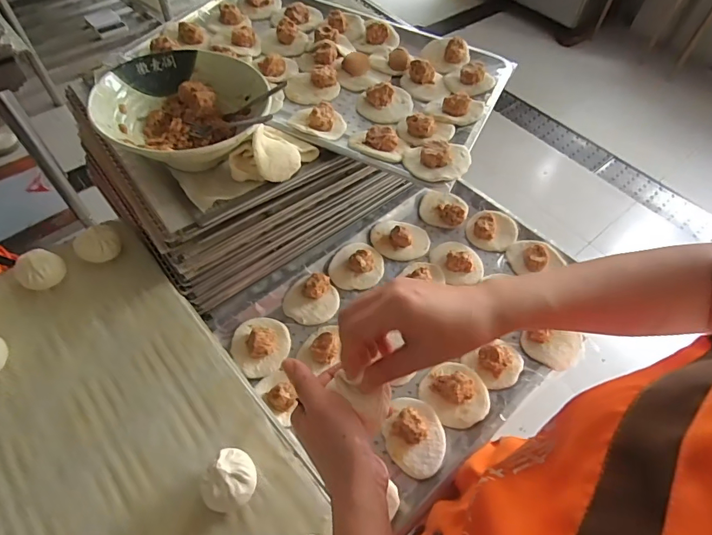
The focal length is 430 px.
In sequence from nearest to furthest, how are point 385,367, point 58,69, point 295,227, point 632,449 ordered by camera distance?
1. point 632,449
2. point 385,367
3. point 295,227
4. point 58,69

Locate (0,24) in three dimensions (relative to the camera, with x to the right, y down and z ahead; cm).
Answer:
(-76.9, -52.4, 93.3)

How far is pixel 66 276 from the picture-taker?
57.8 cm

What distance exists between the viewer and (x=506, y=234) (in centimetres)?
79.7

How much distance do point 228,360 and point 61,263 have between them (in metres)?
0.25

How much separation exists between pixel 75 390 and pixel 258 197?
1.035 ft

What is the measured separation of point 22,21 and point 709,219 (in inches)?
114.08

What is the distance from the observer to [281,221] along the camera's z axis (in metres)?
0.65

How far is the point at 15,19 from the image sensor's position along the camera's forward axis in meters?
1.67

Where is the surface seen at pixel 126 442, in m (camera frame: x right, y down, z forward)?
(-0.251, 0.190, 0.471)

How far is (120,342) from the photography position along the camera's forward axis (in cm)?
53.8

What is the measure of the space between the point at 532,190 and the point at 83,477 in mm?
1912

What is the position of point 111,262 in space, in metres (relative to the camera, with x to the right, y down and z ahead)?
(-0.341, -0.006, 0.602)

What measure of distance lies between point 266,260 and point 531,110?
201.9cm

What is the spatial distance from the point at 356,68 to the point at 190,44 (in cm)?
28.0

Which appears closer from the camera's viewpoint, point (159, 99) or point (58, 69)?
point (159, 99)

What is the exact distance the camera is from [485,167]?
1930 mm

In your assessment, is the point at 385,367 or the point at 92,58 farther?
the point at 92,58

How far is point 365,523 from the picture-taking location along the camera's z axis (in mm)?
282

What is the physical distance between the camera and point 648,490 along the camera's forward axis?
19.3 centimetres

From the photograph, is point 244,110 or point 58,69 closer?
point 244,110

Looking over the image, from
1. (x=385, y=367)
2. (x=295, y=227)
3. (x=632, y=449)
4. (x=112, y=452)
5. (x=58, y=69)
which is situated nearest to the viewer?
(x=632, y=449)

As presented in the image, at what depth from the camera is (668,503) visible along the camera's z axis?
0.18 m
